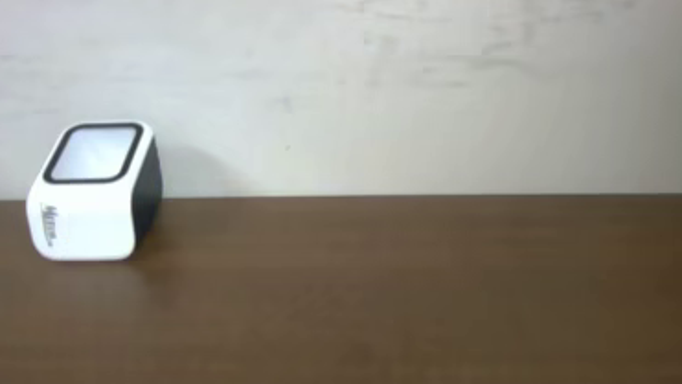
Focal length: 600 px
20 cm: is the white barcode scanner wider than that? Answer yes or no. no
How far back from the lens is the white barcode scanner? 49.3 cm
